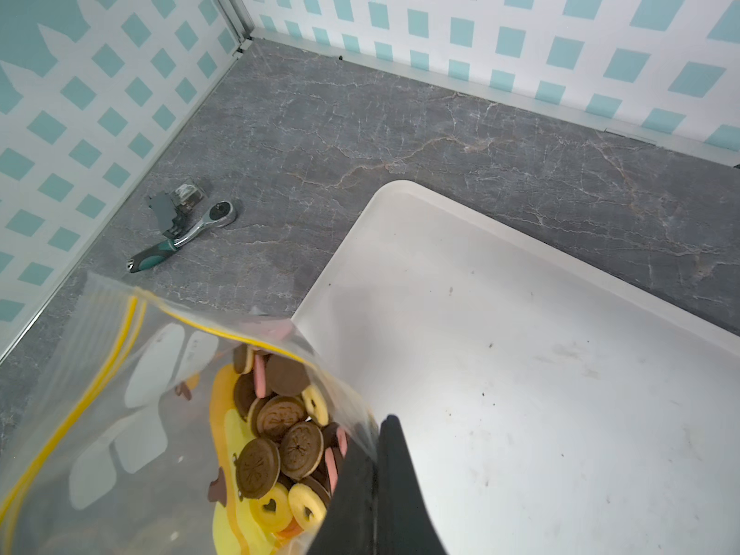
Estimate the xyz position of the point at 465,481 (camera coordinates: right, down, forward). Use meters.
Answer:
(0.080, 0.159, 0.265)

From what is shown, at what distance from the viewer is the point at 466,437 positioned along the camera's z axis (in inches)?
10.79

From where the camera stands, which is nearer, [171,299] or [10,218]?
[171,299]

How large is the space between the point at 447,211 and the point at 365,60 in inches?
11.07

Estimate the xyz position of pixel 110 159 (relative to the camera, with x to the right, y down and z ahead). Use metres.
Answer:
(-0.412, -0.174, 0.489)

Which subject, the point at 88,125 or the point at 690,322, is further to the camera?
the point at 88,125

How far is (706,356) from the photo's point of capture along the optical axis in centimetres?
25.6

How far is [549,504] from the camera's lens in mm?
249

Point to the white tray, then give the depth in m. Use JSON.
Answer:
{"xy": [536, 360], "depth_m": 0.281}

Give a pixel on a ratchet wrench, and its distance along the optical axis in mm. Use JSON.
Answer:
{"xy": [203, 225], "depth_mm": 396}

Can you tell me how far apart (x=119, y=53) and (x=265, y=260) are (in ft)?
1.23

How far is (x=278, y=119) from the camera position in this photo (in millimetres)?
448

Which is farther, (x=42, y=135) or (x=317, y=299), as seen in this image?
(x=42, y=135)

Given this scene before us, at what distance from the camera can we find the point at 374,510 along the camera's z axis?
0.07 meters

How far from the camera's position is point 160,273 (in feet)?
1.32

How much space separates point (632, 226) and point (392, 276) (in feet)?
0.79

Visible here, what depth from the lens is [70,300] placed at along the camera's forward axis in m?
0.42

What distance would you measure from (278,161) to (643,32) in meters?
0.42

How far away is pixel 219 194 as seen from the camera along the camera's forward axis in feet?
1.39
